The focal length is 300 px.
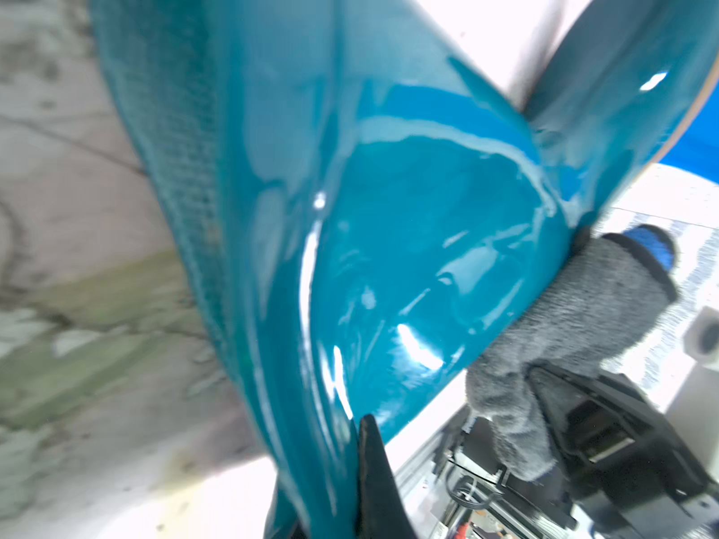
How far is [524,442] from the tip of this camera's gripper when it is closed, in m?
0.189

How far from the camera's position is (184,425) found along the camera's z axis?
88 millimetres

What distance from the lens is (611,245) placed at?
172 millimetres

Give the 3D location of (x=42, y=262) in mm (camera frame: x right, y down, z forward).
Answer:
(-56, -1, 52)

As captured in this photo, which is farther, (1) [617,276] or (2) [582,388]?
(2) [582,388]

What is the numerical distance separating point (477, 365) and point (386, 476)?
0.158 m

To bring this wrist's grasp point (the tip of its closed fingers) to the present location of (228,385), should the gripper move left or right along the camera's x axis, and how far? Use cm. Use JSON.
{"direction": "left", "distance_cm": 3.9}

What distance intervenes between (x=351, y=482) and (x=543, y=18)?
0.682 feet

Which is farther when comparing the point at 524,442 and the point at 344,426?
the point at 524,442

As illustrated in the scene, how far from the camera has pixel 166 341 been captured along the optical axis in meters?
0.075

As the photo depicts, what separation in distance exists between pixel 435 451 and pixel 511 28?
39.8cm

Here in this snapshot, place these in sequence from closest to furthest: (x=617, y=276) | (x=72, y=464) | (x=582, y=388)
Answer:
(x=72, y=464)
(x=617, y=276)
(x=582, y=388)

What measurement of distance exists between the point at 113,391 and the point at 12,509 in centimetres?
2.7

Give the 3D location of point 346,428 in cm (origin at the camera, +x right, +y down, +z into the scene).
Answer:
(-0.4, 4.2, 8.6)

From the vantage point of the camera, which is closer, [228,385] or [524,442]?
[228,385]

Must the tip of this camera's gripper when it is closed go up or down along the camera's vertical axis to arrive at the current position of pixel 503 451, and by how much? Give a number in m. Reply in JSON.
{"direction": "down", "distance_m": 0.082}

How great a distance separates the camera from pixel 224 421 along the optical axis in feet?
0.324

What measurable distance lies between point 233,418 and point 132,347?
4.5 centimetres

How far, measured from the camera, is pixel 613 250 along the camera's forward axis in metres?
0.170

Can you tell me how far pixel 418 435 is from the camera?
0.288 metres

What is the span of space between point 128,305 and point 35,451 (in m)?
0.033

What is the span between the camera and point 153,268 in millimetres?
67

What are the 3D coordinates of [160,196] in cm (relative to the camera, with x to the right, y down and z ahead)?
(-4.1, -1.4, 6.1)

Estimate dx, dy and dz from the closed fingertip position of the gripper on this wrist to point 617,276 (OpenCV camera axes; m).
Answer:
(0.143, -0.045, 0.072)

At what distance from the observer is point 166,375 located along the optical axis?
0.255 feet

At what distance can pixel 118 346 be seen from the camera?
6.7 cm

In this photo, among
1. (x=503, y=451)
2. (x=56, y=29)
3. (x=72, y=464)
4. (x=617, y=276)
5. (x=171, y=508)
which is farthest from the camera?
(x=503, y=451)
